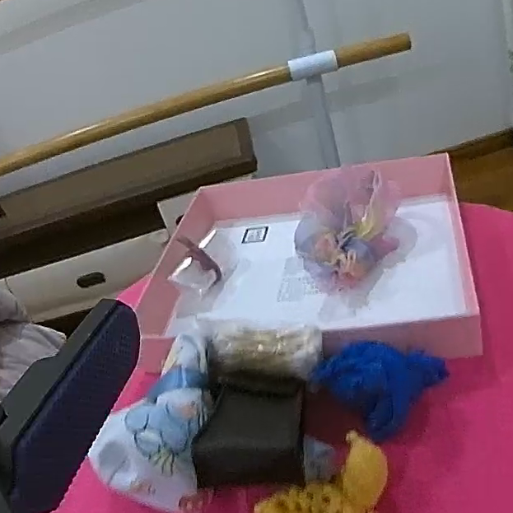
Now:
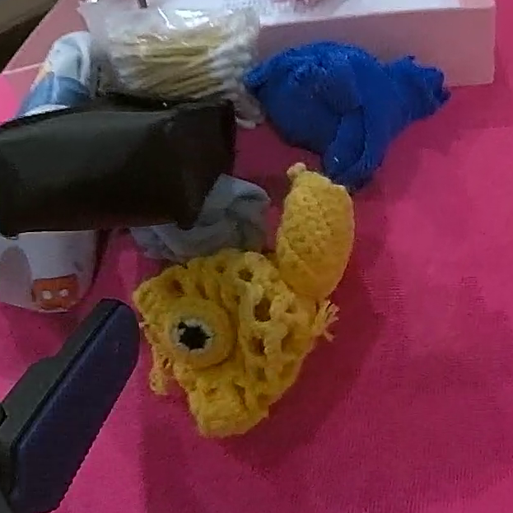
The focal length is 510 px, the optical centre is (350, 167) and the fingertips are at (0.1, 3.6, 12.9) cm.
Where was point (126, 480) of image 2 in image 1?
out of view
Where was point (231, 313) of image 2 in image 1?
out of view
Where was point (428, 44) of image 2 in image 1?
[433, 340]
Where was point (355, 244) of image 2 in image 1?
[388, 479]
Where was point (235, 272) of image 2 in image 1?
[319, 498]
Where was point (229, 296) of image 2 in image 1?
[317, 511]
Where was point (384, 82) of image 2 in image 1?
[404, 374]
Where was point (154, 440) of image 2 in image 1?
out of view
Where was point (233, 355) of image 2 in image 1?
out of view
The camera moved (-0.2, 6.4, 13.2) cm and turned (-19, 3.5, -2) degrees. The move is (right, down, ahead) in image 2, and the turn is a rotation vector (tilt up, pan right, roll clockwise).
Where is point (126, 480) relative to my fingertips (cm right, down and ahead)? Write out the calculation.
Same point in image 1: out of view, so can't triangulate
Depth ≈ 14.4 cm
Right of the camera ≈ -8.0 cm
Down from the camera ≈ 11.2 cm
Offset = (right, down, depth) − fingertips = (-8.0, 11.2, 14.4) − (0.1, 3.6, 12.9) = (-8.1, 7.6, 1.5) cm
Would the fingertips close on that exact spot? no
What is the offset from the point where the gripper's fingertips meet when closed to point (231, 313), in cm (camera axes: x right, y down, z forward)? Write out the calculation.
Same point in image 1: out of view, so can't triangulate
Depth ≈ 15.8 cm
Right of the camera ≈ -3.9 cm
Down from the camera ≈ 4.8 cm
Offset = (right, down, depth) − fingertips = (-3.9, 4.8, 15.8) − (0.1, 3.6, 12.9) = (-4.0, 1.2, 2.9) cm
Would the fingertips close on that exact spot? no
